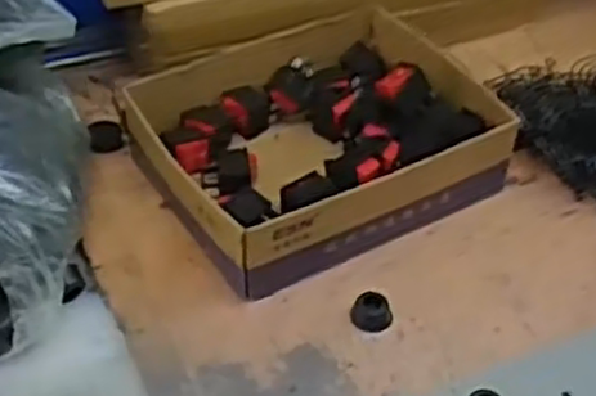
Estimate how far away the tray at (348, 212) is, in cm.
61.7
